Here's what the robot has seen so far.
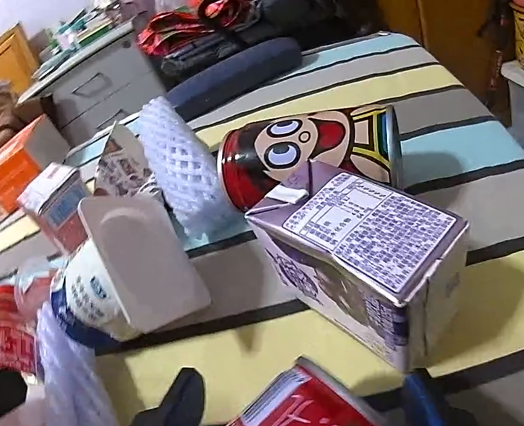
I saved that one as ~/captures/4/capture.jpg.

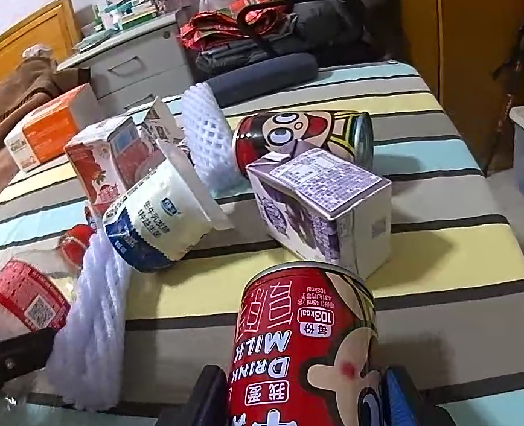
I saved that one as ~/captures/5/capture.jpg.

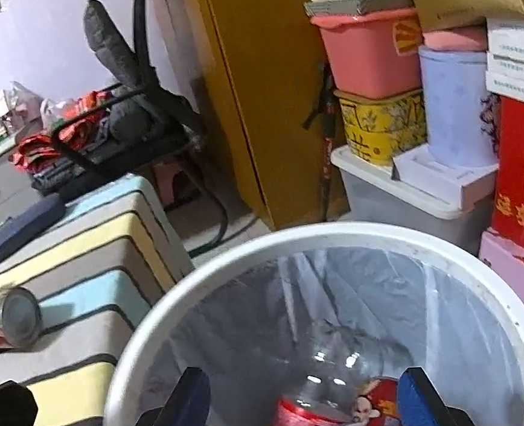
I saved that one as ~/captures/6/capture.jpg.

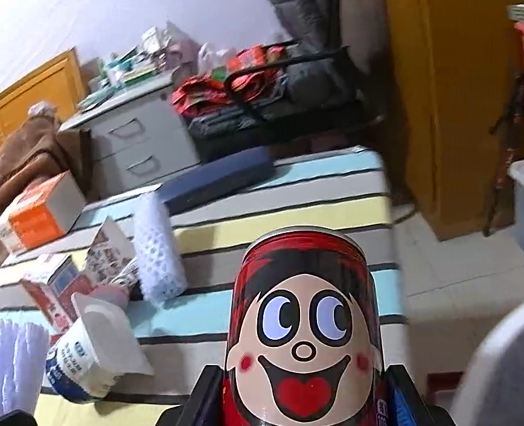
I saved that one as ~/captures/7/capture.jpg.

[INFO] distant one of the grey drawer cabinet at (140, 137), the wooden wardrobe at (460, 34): The grey drawer cabinet.
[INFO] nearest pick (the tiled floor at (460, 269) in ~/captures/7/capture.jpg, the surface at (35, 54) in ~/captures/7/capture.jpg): The tiled floor at (460, 269) in ~/captures/7/capture.jpg.
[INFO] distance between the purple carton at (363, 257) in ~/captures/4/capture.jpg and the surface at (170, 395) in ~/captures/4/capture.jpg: 6.6cm.
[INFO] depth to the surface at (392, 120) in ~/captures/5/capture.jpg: 30.7cm.
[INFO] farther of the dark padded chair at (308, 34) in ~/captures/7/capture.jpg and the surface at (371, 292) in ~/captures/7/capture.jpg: The dark padded chair at (308, 34) in ~/captures/7/capture.jpg.
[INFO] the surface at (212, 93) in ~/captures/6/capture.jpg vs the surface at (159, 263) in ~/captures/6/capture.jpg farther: The surface at (212, 93) in ~/captures/6/capture.jpg.
